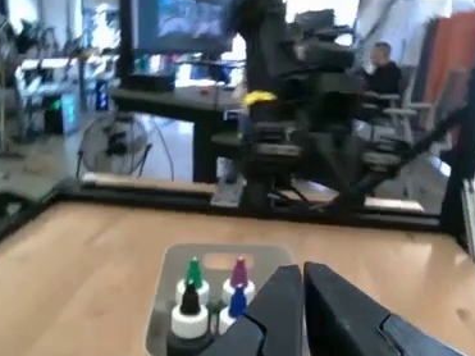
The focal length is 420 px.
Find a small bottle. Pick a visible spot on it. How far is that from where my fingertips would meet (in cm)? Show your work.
Where the fingertips would meet: at (299, 274), depth ≈ 11.0 cm
Small bottle: at (190, 336), depth ≈ 30.6 cm
Ahead = object depth - fingertip depth = 30.6 - 11.0 = 19.6 cm
Right of the fingertips ≈ -6.2 cm
Down from the fingertips ≈ 8.0 cm
Total distance = √(ahead² + right² + down²) = √(19.6² + (-6.2)² + 8.0²) = 22.1 cm
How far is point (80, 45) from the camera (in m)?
4.581
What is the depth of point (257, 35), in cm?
66.7
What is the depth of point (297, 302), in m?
0.081
